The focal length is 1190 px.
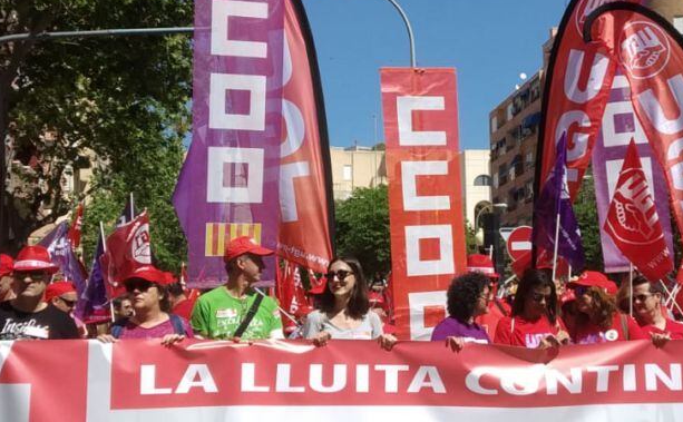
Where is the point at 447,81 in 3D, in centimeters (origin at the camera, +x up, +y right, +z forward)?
(96, 79, 881)

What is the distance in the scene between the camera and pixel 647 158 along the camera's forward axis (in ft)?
35.5

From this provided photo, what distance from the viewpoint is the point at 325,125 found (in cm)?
851

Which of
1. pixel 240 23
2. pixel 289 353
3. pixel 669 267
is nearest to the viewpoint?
pixel 289 353

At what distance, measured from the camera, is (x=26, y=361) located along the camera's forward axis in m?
6.03

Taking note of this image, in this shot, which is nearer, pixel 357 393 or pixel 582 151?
pixel 357 393

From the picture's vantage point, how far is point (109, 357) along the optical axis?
20.0 ft

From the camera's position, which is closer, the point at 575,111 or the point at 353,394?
the point at 353,394

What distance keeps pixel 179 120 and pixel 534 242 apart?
14400 mm

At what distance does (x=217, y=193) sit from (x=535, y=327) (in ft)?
7.08

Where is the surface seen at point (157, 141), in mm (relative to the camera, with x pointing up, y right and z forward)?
(1349, -3584, 23299)

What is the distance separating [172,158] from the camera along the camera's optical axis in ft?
101

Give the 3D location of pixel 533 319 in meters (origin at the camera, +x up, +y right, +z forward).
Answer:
(-0.65, 1.15, 7.12)

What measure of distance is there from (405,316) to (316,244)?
2.75 ft

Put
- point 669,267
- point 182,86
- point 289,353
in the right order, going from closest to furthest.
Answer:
1. point 289,353
2. point 669,267
3. point 182,86

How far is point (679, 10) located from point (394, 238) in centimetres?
6280

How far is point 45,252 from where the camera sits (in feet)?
21.8

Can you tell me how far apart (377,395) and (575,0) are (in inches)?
198

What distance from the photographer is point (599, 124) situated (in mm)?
9943

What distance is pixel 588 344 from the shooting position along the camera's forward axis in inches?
254

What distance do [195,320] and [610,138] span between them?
209 inches

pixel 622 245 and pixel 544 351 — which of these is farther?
pixel 622 245

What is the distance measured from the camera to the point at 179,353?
242 inches
